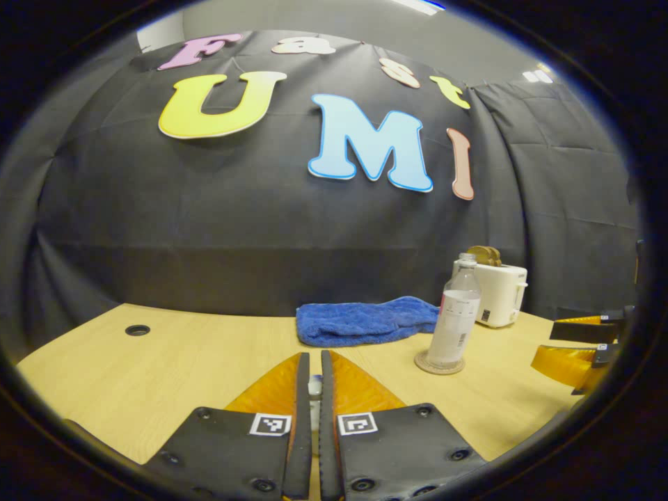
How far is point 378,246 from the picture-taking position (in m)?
0.582

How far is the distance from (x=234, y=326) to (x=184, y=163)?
0.464 metres

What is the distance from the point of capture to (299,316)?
492 mm

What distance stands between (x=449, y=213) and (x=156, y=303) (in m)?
0.917

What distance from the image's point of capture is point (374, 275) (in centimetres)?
58.9

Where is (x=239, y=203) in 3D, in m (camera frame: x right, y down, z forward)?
(-0.217, -0.126, 0.469)

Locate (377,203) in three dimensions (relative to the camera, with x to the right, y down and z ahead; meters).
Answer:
(0.116, -0.141, 0.570)

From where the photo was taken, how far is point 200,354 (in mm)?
289

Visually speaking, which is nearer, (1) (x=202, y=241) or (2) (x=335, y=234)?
(1) (x=202, y=241)

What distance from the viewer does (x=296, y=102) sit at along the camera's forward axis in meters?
0.498

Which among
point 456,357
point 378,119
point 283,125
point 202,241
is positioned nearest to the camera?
point 456,357

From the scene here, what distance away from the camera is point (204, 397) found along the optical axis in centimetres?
18.5

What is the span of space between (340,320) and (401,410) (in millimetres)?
411

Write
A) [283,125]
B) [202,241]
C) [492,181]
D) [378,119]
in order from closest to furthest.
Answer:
[202,241]
[283,125]
[378,119]
[492,181]

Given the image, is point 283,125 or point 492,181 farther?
point 492,181

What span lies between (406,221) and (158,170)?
678 mm

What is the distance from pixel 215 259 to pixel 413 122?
0.763m

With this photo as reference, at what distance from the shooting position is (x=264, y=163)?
1.577 ft

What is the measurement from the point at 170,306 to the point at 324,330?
0.410 meters

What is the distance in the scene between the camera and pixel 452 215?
651mm

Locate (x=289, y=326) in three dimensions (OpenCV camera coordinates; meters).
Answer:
(-0.102, 0.201, 0.480)

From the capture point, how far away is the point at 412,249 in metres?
0.615

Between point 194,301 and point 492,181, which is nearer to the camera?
point 194,301
